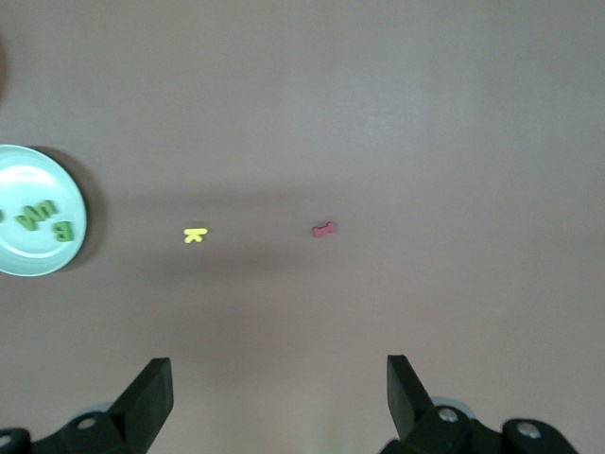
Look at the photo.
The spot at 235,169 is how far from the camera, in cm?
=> 54.4 cm
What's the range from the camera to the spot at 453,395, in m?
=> 0.621 m
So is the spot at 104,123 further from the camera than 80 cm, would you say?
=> no
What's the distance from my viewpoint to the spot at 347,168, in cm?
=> 54.1 cm
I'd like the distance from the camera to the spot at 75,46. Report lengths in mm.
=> 510 mm
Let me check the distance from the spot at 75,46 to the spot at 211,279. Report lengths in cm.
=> 38.6 cm
